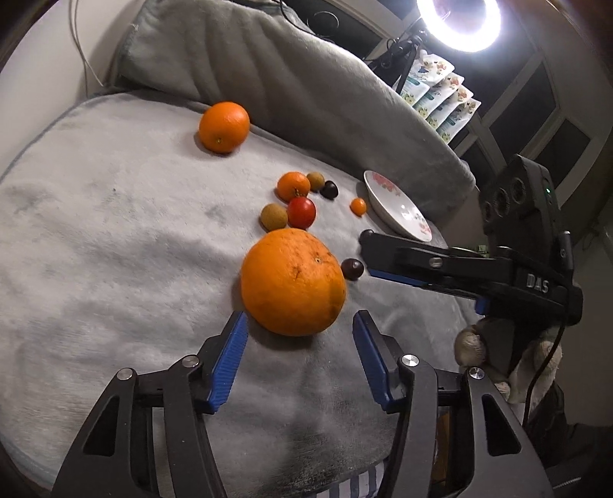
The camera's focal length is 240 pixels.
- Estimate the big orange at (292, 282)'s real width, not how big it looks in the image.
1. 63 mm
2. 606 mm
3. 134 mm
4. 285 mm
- 1
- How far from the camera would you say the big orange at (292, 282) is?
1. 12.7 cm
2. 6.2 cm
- 1
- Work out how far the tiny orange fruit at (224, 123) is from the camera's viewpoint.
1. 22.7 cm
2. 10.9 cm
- 1
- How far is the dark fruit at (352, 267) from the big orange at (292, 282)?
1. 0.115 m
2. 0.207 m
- 1
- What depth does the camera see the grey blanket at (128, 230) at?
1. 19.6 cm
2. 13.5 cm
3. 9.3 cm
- 2
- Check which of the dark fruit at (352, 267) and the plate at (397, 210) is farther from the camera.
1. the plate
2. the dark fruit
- 1
